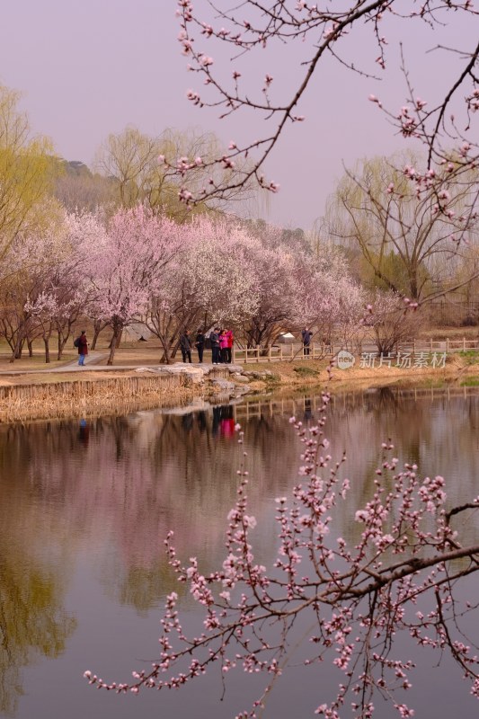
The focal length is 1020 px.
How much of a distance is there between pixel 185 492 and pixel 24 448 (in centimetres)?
683

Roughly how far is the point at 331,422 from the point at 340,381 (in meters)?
14.7

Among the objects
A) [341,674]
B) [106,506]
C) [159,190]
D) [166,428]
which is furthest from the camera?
[159,190]

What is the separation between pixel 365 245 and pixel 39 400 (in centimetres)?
3627

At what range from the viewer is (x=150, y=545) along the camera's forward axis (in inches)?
622

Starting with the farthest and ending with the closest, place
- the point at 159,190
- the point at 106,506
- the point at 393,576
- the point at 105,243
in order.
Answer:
the point at 159,190 → the point at 105,243 → the point at 106,506 → the point at 393,576

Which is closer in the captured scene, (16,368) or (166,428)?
(166,428)

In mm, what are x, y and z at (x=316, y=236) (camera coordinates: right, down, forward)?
(5420, -8603, 71562)

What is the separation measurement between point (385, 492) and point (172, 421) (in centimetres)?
1225

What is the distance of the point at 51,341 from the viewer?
57812 mm

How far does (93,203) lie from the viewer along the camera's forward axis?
75875 millimetres

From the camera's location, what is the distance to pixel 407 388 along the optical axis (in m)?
42.4

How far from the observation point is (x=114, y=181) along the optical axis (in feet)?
244

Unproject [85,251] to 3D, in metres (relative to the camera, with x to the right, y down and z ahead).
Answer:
(-6.68, -4.71, 44.34)

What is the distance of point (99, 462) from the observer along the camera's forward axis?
2358 centimetres

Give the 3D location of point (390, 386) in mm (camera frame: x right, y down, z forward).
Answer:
(6496, 1141, 43906)

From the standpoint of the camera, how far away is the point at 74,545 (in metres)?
15.9

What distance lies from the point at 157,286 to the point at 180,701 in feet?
115

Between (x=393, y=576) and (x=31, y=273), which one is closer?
(x=393, y=576)

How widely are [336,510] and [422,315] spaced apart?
116 feet

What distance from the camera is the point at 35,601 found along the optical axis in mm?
13164

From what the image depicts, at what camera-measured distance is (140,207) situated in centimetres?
4725
